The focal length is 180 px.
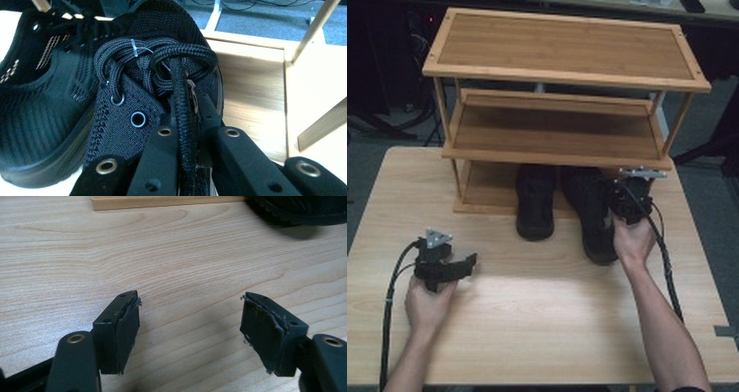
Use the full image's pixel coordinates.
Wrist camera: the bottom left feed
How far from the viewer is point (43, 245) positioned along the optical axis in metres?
0.129

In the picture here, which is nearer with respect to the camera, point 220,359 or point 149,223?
point 220,359

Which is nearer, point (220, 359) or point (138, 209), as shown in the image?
point (220, 359)

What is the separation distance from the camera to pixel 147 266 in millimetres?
132

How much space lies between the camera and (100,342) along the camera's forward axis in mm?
66

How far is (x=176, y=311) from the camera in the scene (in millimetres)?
117

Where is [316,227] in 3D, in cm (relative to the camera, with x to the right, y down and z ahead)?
(15.8, -7.4, 19.5)

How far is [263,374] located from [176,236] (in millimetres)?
121

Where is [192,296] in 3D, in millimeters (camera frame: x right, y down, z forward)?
(13, 2, 124)

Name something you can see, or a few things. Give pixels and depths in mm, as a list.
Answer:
- shoe (301, 210): 149 mm

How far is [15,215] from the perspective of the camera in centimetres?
14.0

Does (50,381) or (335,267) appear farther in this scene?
(335,267)

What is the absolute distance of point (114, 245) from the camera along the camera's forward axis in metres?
0.139

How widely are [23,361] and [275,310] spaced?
0.123 metres

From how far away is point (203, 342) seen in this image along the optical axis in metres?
0.108

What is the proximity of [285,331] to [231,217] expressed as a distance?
0.488 feet

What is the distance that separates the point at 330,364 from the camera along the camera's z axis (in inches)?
2.01

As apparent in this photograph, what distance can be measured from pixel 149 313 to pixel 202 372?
0.154 ft
